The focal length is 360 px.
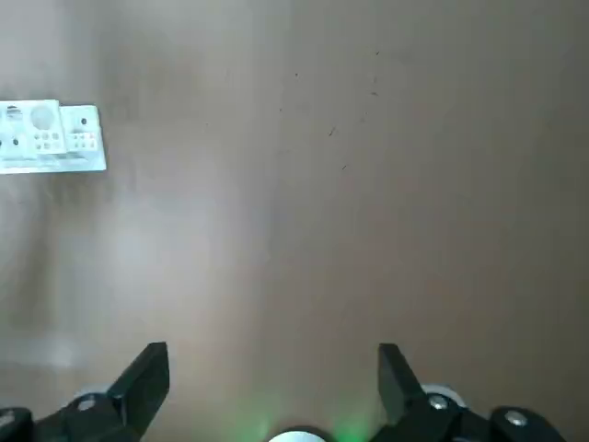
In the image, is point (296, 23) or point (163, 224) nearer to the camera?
point (296, 23)

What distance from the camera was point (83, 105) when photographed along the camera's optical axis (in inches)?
21.64

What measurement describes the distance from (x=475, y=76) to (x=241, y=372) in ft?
2.06

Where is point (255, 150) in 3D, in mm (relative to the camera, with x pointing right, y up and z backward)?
(-63, 113, -559)

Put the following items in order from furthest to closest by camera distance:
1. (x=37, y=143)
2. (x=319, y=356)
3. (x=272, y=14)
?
(x=319, y=356), (x=272, y=14), (x=37, y=143)

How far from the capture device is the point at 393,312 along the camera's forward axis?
0.62 m

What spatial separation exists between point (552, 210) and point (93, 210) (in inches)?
29.48

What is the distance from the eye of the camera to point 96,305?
2.081ft

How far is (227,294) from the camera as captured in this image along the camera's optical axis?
0.62 metres

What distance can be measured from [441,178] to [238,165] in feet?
1.05

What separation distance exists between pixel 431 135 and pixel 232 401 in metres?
0.59

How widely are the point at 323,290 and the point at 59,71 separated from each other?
541 mm

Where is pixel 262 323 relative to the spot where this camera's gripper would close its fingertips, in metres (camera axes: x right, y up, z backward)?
(-0.050, -0.125, -0.475)

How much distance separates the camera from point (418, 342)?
628 millimetres

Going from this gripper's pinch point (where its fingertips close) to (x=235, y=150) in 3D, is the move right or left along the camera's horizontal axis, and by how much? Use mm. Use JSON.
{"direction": "left", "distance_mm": 87}

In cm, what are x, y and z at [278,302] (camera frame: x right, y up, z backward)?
(-3.0, -13.9, -62.0)

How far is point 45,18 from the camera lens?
0.52 metres

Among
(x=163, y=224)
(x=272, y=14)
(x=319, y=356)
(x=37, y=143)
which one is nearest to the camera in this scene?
(x=37, y=143)

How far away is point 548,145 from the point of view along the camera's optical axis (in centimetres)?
54.1

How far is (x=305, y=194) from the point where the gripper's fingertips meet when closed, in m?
0.43

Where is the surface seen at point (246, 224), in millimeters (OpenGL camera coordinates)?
(-82, -3, -588)

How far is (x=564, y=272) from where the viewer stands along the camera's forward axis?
588 millimetres

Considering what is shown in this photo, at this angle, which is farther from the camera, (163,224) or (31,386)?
(31,386)

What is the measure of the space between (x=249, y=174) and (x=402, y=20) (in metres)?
0.32

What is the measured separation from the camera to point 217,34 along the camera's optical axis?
1.706 ft

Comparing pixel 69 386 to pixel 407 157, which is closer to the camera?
pixel 407 157

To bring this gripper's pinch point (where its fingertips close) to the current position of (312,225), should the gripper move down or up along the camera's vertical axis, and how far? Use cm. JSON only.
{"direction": "up", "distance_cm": 5.0}
